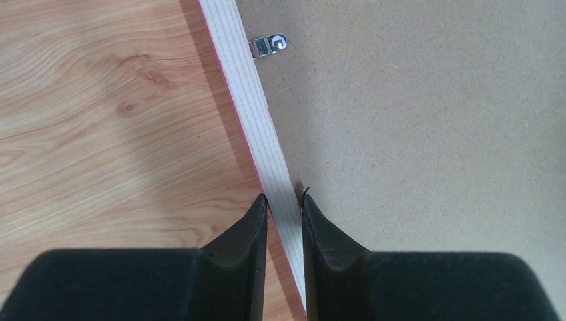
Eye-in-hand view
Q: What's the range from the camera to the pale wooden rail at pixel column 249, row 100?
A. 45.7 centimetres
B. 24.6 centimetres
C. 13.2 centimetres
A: C
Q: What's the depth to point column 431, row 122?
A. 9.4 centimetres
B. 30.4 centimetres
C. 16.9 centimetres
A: C
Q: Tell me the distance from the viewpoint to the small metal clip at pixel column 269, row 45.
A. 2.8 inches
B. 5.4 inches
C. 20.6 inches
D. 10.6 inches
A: B
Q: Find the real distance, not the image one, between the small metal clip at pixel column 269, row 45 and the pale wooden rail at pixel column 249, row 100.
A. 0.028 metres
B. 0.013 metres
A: A
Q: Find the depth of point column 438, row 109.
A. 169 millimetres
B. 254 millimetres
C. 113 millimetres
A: A
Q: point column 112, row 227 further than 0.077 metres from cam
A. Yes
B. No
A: A
